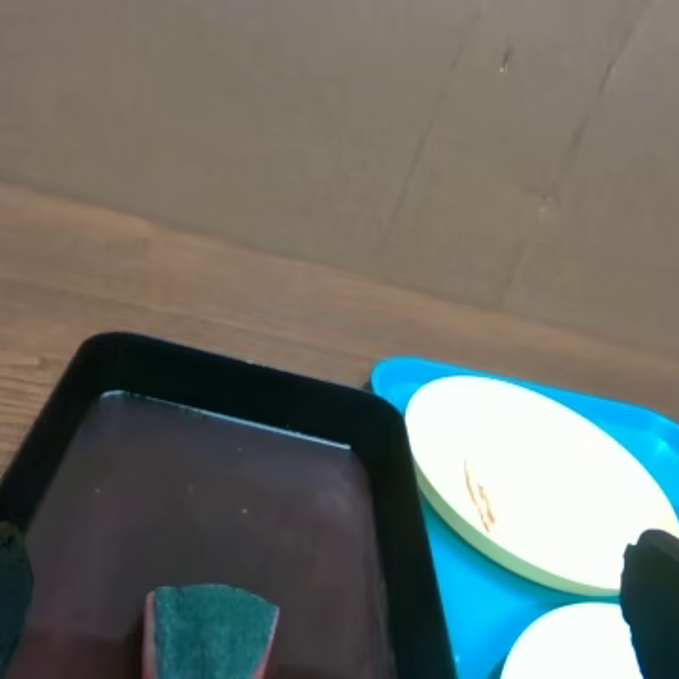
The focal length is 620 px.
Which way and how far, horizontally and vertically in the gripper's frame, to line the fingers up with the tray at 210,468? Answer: Left by 6.4 cm / down by 13.7 cm
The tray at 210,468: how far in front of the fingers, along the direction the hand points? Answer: ~19.7 cm
